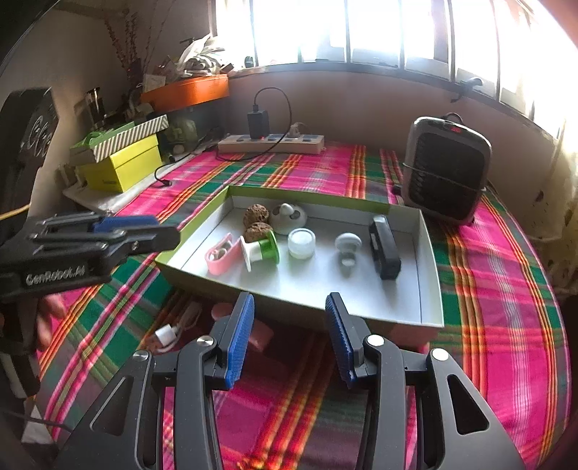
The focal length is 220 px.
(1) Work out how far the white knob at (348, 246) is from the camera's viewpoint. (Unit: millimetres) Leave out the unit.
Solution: 206
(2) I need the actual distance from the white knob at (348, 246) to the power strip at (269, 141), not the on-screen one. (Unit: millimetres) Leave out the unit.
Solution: 361
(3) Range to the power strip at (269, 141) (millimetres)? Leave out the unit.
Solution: 466
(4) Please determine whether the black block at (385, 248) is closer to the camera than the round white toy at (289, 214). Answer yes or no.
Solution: Yes
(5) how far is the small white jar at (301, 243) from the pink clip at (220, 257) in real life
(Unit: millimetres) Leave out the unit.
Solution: 81
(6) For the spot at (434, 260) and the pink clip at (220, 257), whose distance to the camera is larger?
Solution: pink clip at (220, 257)
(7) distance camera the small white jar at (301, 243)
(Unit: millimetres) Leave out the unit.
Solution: 211
